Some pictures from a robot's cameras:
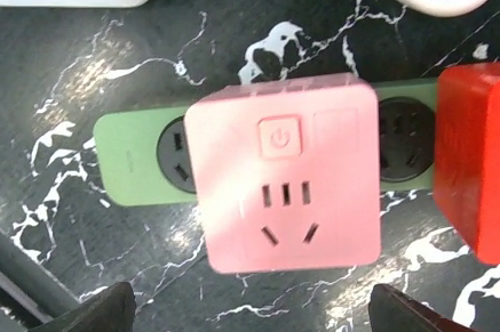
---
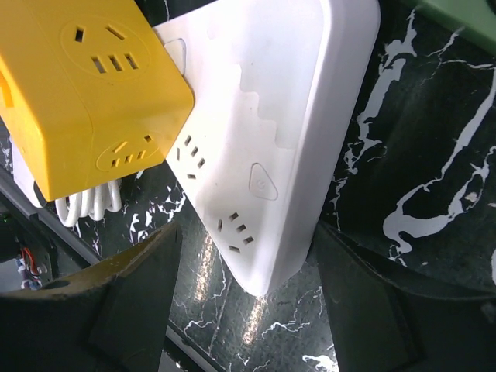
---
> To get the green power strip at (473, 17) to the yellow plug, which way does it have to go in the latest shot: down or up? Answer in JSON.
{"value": "down"}
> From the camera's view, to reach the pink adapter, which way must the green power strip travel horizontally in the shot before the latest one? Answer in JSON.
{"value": "right"}
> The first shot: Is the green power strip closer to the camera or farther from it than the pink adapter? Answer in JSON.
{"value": "farther"}
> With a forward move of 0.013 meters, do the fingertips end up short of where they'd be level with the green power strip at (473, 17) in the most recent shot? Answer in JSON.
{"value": true}
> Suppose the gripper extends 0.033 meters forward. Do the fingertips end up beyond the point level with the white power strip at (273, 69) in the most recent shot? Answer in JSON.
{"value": true}
